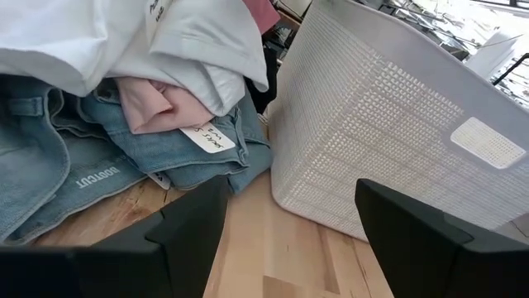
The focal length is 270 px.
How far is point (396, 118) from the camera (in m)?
0.239
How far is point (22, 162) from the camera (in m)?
0.185
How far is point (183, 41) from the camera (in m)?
0.218
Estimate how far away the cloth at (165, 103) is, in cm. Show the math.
True span ~ 4.1 cm
Opposite edges: (163, 83), (168, 130)
Apparent span = sqrt((168 - 163)**2 + (130 - 83)**2) = 47 px
Distance from the camera = focal length * true span / apparent span = 270 * 4.1 / 47 = 23.6 cm
